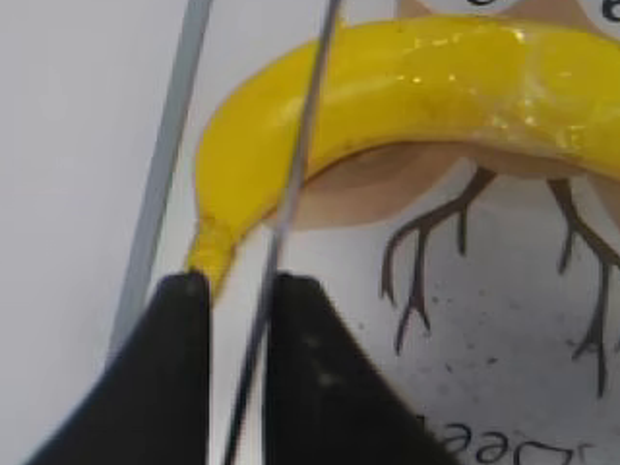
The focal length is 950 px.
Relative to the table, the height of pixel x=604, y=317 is 0 millimeters.
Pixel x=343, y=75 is 35 millimeters above the table.
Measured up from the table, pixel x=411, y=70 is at 35 millimeters.
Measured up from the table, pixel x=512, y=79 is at 34 millimeters.
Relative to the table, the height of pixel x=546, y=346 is 0 millimeters.
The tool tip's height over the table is 165 millimeters.
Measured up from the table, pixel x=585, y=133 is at 31 millimeters.
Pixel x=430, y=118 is 31 millimeters above the table.
